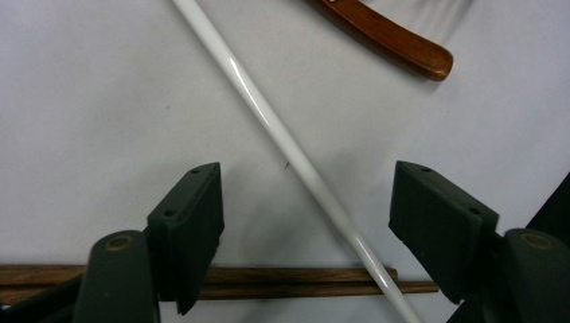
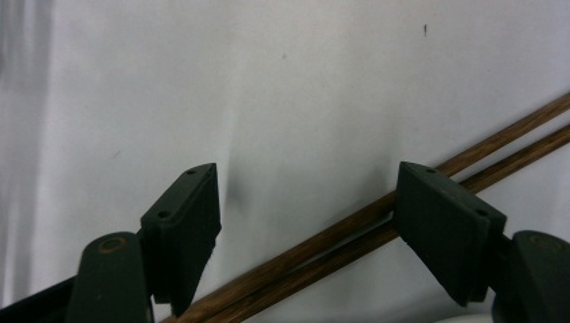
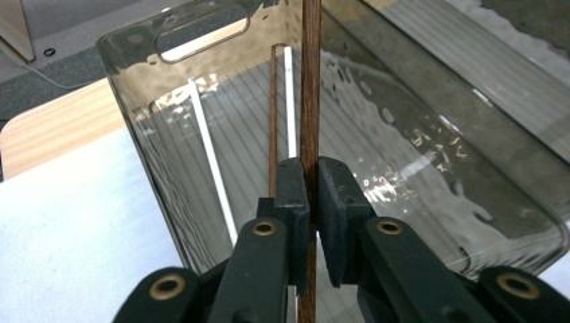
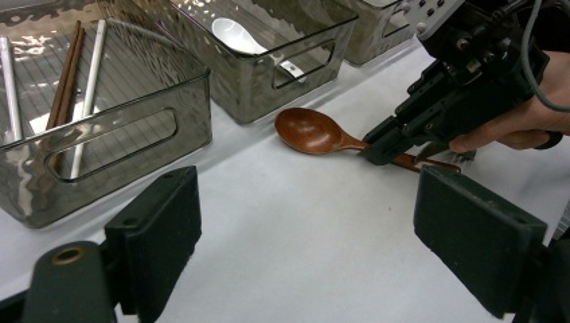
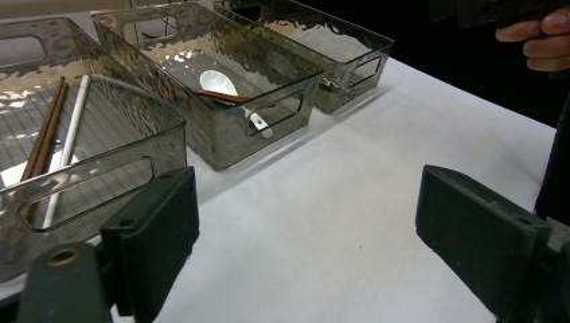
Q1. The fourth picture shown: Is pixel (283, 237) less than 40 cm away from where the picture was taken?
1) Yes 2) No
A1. 1

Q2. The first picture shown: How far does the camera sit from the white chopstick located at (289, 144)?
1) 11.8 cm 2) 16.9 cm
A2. 1

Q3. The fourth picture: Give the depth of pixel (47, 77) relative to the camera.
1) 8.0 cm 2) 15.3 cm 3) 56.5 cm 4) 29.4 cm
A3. 4

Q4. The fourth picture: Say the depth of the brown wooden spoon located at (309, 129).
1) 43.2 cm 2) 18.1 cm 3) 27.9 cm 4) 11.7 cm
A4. 3

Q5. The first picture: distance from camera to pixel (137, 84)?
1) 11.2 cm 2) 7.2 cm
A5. 1

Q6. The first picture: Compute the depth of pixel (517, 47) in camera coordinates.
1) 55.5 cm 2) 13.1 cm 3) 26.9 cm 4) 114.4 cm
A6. 2

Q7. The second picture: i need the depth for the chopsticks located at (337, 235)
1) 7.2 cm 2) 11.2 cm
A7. 2

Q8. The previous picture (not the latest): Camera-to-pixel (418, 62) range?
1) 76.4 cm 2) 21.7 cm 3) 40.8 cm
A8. 3

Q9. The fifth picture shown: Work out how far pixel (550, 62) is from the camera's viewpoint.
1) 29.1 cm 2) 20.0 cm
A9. 1

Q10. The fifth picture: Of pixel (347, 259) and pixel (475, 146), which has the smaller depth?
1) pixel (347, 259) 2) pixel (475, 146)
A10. 1

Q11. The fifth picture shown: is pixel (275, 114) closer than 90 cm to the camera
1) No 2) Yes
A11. 2

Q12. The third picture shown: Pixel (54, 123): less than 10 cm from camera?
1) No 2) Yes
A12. 1

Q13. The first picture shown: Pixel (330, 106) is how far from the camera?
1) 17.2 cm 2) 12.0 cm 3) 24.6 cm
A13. 2

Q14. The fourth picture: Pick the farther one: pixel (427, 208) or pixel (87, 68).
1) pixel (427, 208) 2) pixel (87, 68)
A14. 2

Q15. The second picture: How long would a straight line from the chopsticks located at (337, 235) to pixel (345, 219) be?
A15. 0.7 cm

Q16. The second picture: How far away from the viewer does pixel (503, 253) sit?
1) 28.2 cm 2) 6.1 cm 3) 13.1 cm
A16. 2

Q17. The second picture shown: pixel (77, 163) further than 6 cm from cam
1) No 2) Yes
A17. 2

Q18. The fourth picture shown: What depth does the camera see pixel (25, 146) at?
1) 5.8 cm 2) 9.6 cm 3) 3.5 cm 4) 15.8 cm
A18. 4

